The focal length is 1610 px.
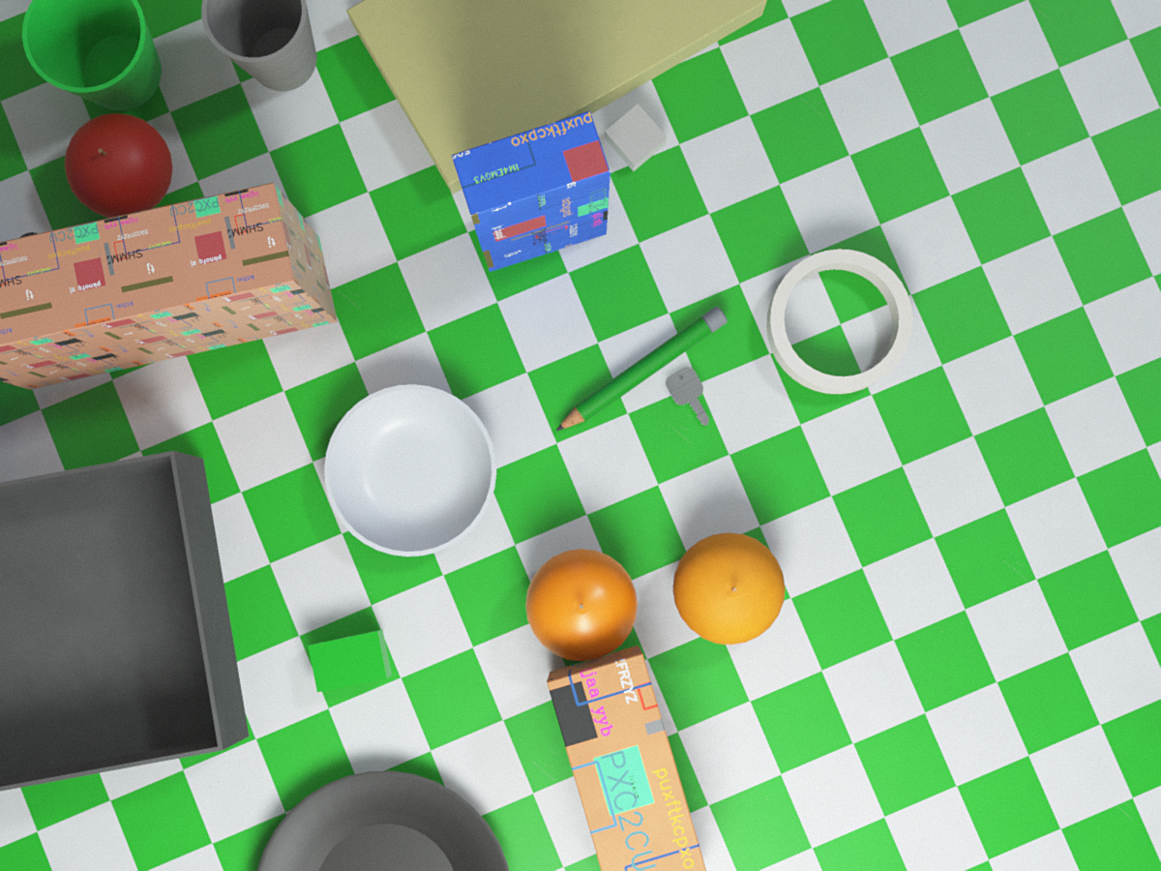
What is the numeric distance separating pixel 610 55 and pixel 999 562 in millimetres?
426

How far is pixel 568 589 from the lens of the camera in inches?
39.69

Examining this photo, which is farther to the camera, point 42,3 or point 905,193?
point 905,193

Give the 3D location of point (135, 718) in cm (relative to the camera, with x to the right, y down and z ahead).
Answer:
(-29.5, 18.8, 106.5)

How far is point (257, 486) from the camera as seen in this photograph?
1.079 m

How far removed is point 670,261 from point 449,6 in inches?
8.89

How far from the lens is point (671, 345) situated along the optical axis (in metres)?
1.072

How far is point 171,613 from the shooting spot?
3.510ft

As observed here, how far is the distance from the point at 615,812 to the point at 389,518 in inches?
9.77

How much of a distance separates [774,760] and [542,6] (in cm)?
52.5

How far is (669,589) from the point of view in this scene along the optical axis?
3.519 ft

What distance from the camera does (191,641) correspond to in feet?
3.505

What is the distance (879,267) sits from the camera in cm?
106.4

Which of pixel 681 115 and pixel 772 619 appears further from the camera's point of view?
pixel 681 115

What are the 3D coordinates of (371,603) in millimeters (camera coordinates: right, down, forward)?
(-140, 112, 1073)

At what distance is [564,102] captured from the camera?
3.502 ft
